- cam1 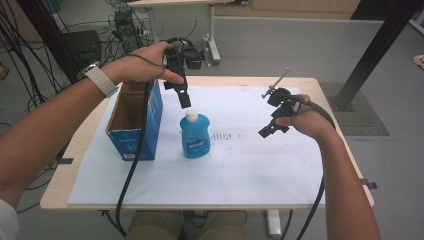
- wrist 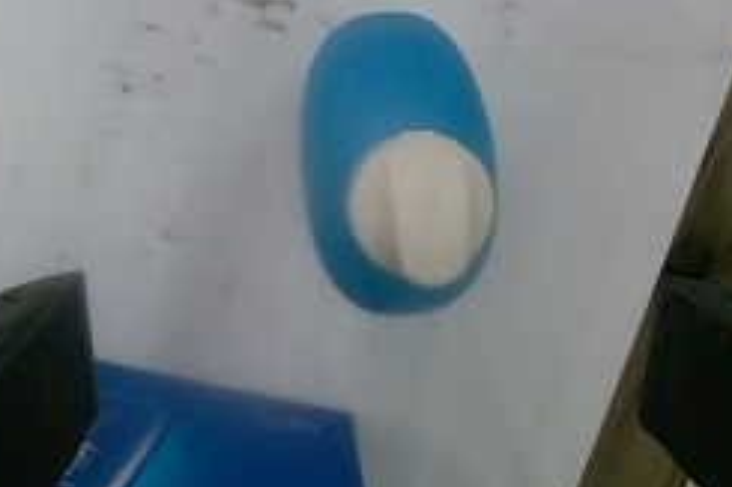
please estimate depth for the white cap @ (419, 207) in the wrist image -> 141 millimeters
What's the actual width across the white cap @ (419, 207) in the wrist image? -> 33 millimeters
